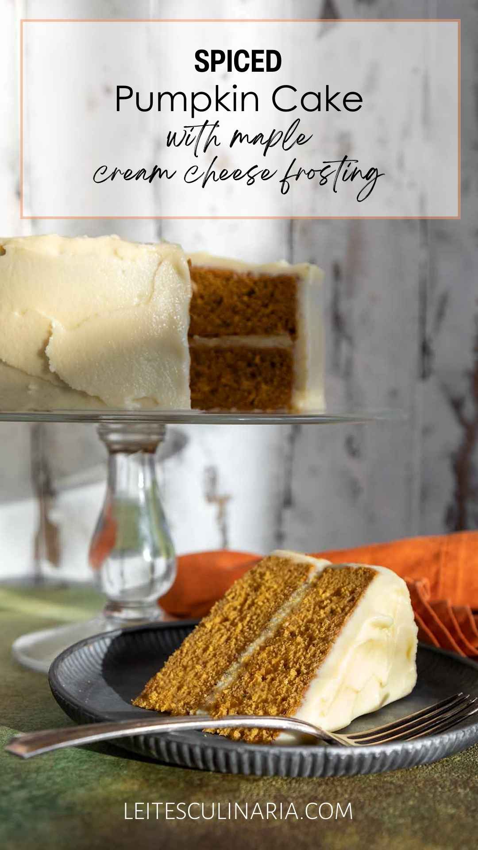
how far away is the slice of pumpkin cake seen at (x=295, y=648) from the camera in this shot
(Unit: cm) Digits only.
56.5
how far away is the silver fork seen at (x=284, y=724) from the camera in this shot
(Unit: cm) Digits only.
51.1
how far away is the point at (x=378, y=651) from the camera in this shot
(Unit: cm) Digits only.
56.9
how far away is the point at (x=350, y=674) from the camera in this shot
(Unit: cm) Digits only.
55.1
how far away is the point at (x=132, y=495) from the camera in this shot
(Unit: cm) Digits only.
75.1
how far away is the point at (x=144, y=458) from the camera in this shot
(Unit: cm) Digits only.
75.5
